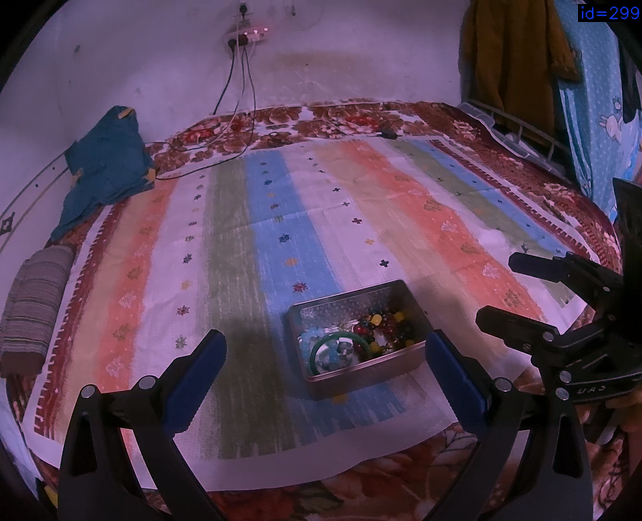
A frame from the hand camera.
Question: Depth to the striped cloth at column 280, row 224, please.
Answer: About 47.3 cm.

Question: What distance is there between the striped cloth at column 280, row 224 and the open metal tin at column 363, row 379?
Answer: They're about 33.5 cm apart.

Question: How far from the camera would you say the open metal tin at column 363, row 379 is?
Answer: Somewhere near 23.6 cm.

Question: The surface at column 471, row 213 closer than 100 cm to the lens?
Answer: Yes.

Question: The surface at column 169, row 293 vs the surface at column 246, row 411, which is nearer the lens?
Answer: The surface at column 246, row 411 is nearer the lens.

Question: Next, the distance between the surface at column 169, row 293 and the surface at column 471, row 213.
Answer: It's about 65.2 cm.

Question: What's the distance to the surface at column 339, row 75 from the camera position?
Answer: 88.0 cm.

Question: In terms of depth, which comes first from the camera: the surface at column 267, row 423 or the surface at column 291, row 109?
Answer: That would be the surface at column 267, row 423.

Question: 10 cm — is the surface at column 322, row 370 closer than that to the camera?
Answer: No.

